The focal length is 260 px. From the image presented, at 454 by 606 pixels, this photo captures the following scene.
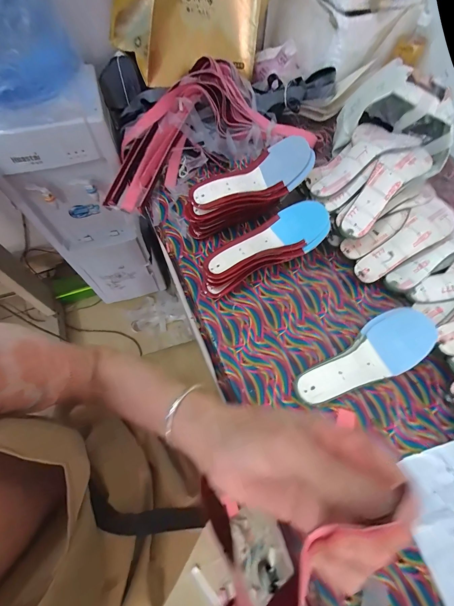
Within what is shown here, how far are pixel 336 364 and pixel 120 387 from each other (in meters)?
0.315

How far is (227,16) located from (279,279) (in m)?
0.704

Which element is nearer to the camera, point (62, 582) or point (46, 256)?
point (62, 582)

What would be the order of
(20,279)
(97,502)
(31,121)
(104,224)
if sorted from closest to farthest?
(97,502), (31,121), (104,224), (20,279)

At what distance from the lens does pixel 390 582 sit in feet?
1.043

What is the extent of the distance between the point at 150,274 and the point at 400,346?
0.913m

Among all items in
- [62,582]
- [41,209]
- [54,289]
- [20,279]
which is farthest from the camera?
[54,289]

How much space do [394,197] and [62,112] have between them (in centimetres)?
66.7

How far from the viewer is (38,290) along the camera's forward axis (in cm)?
111.5

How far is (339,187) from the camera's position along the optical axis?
1.584 feet

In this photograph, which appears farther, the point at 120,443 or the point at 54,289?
the point at 54,289

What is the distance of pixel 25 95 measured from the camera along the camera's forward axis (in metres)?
0.469

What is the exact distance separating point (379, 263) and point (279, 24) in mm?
823

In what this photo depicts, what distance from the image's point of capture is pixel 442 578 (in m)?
0.324

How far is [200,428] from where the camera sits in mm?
202

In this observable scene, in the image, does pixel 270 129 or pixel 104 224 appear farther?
pixel 104 224

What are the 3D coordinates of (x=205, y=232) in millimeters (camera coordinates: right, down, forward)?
(-43, -140, 520)

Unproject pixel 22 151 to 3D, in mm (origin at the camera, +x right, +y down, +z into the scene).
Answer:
(-432, -320, 551)

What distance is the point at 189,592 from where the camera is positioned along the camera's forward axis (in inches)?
32.71

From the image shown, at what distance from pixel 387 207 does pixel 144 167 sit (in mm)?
500

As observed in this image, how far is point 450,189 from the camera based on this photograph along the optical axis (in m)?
0.611

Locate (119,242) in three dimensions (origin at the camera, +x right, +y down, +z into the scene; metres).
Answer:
(-0.360, -0.203, 0.872)

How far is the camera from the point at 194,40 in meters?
0.629
